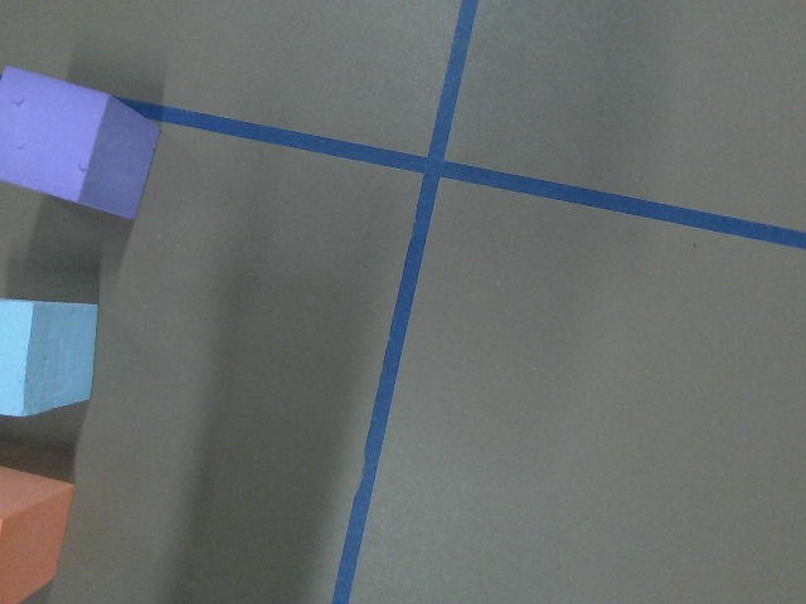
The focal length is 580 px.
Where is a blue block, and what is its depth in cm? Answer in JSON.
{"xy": [44, 357], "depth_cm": 32.2}
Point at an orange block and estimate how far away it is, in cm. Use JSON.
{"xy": [32, 527], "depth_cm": 32.8}
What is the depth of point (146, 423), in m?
0.36
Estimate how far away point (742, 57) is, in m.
0.36
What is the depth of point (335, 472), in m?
0.36
